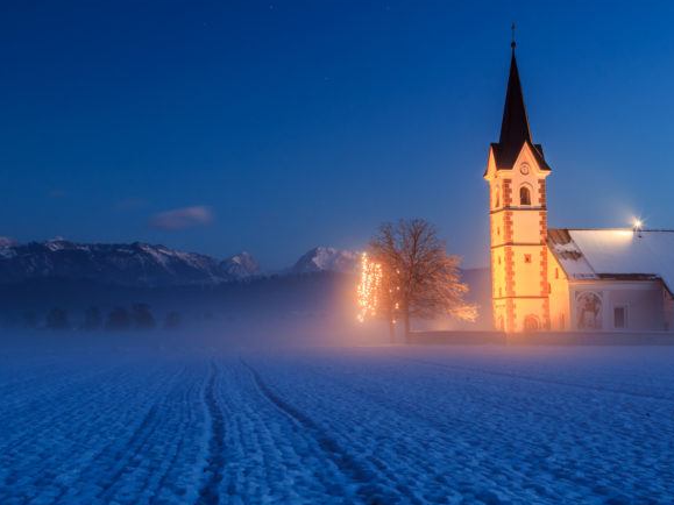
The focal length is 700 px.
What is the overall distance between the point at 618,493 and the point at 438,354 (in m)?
35.8

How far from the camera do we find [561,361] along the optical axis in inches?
1389

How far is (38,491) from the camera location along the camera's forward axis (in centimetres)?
937

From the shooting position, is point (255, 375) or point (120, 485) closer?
point (120, 485)

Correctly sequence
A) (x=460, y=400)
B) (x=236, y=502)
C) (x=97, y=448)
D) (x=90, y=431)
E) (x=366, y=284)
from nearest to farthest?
(x=236, y=502) → (x=97, y=448) → (x=90, y=431) → (x=460, y=400) → (x=366, y=284)

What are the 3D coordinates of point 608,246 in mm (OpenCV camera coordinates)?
(23669, -549, 60064)

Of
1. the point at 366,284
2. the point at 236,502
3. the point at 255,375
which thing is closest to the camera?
the point at 236,502

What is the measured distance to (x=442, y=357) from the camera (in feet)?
132

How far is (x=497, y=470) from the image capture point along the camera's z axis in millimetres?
9941

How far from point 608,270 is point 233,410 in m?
46.5

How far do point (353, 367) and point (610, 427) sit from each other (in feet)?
67.2

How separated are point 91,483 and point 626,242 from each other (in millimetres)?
58958

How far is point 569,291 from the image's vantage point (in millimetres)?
55701

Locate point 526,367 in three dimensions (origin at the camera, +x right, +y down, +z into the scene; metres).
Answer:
(8.72, 5.27, 31.58)

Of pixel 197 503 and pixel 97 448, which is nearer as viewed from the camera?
pixel 197 503

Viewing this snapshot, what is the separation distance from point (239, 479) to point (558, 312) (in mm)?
52114

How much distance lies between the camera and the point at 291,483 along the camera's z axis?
937 cm

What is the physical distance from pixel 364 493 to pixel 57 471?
496cm

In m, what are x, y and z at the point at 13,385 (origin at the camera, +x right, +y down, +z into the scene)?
(-12.61, 5.21, 27.37)

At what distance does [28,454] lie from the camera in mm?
12167

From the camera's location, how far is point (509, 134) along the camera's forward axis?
62.8 m

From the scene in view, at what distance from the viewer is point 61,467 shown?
11.0 meters
